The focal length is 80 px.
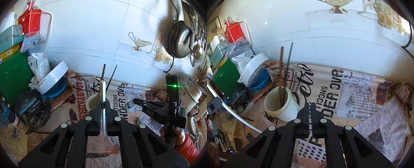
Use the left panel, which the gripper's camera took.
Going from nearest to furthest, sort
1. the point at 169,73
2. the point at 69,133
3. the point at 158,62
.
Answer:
the point at 69,133
the point at 158,62
the point at 169,73

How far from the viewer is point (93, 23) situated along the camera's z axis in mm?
266

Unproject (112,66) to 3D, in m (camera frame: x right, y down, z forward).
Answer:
(0.048, -0.086, 0.408)

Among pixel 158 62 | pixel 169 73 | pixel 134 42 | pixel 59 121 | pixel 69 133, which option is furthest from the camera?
pixel 169 73

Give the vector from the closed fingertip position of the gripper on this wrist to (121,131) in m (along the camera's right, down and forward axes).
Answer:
(0.017, 0.008, -0.069)

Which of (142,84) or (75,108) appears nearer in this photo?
(75,108)

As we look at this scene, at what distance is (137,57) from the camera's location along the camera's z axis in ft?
1.20

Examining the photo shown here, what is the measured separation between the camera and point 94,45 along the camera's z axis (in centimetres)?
33.8

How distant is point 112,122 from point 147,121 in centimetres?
37.5

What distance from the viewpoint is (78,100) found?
1.209 feet

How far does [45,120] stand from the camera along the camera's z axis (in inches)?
8.48

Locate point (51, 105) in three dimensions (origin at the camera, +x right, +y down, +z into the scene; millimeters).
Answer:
(-226, 97, 282)

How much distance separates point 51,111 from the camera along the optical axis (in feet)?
0.94

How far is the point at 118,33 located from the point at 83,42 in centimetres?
16.4

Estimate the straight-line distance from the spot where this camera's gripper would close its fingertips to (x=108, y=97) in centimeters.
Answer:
29.4

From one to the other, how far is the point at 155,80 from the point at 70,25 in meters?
0.58

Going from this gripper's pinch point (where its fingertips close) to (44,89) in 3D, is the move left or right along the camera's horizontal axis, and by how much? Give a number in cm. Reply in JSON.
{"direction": "left", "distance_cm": 22.2}

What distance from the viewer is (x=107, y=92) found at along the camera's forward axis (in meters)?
0.45

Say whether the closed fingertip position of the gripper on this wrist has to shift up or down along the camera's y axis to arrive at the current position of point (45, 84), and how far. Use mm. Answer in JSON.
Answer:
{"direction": "up", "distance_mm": 30}

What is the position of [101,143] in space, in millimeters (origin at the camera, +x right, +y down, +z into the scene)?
(-7, 227, 238)

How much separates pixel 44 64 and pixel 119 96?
40.5 centimetres

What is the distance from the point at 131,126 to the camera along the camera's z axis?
6.9cm

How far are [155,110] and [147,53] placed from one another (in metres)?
0.32

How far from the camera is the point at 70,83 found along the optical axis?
1.136 feet

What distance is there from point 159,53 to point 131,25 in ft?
0.71

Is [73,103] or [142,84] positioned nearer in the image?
[73,103]

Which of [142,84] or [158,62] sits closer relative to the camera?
[158,62]
